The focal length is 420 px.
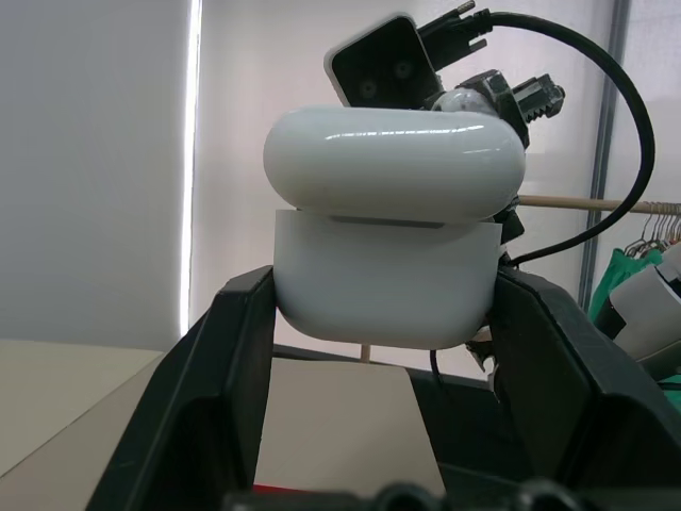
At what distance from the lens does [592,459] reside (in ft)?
0.216

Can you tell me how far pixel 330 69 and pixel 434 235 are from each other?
0.461 feet

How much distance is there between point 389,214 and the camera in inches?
3.22

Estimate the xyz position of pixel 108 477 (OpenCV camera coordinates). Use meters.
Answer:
(-0.032, 0.030, 0.057)

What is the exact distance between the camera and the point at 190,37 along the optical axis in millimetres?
1102

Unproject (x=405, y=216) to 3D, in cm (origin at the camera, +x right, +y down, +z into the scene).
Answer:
(1.3, -0.8, 8.2)

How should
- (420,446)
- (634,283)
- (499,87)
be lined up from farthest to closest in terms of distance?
(420,446) → (634,283) → (499,87)

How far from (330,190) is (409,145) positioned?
16 millimetres

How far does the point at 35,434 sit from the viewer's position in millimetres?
429

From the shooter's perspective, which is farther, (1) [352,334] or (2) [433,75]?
(2) [433,75]

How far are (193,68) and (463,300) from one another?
122.6 cm

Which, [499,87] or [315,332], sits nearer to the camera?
[315,332]

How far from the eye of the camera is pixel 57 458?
395mm

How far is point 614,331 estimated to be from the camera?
1.012 ft

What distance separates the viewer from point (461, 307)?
0.089 meters

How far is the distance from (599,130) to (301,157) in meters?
1.128

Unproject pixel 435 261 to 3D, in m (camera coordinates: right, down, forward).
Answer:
(0.020, 0.001, 0.088)

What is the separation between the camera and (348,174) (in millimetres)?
77

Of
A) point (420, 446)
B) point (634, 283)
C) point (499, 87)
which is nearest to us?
point (499, 87)

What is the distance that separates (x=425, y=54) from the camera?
188 mm

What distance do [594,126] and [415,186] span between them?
1.123 meters

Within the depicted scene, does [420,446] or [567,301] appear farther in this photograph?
[420,446]

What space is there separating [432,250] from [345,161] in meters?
0.027
